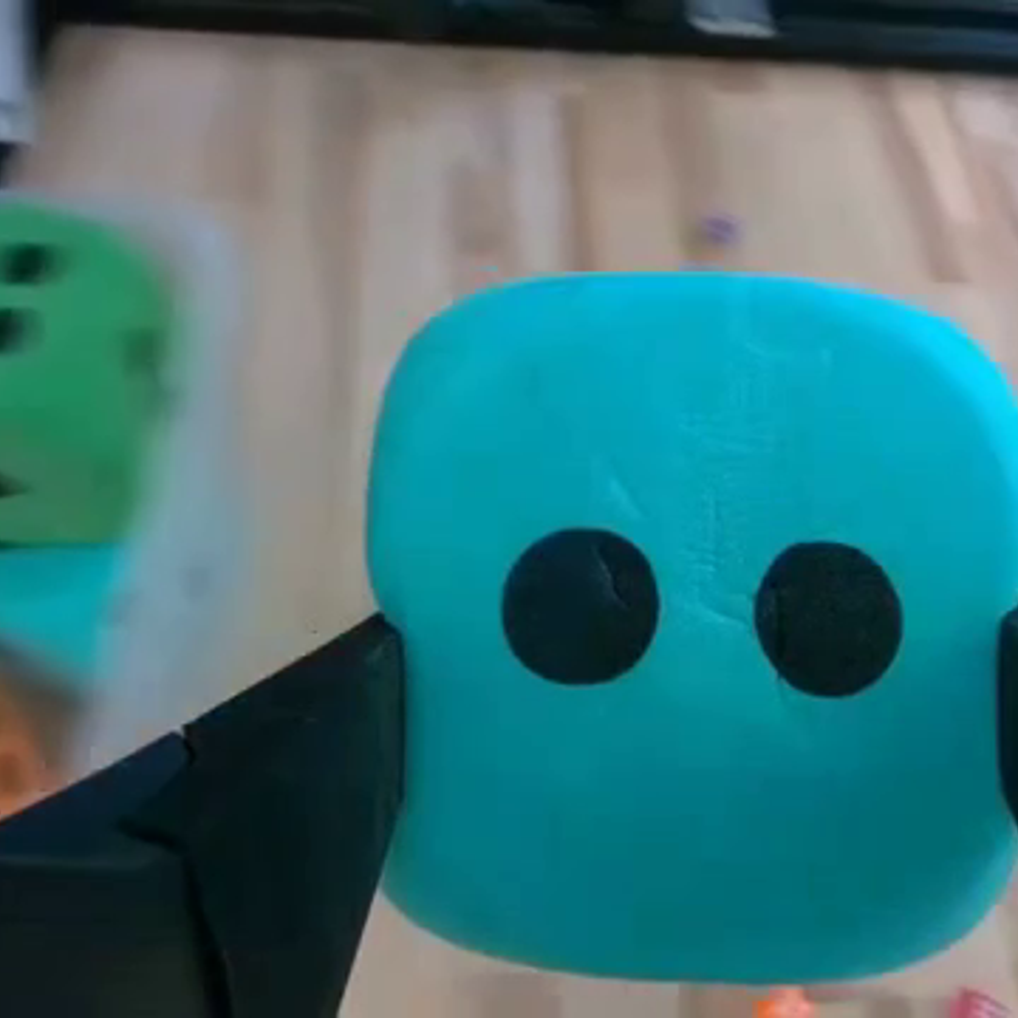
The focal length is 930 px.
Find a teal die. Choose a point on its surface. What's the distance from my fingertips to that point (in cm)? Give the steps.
Where the fingertips would meet: at (717, 660), depth ≈ 10.9 cm
Teal die: at (705, 518), depth ≈ 10.1 cm
Ahead = object depth − fingertip depth = 10.1 − 10.9 = -0.8 cm
Right of the fingertips ≈ -0.2 cm
Down from the fingertips ≈ -1.7 cm
Straight-line distance = √(ahead² + right² + down²) = √((-0.8)² + (-0.2)² + (-1.7)²) = 1.9 cm
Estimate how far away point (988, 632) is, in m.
0.10
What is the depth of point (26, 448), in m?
0.25
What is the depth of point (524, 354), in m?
0.10
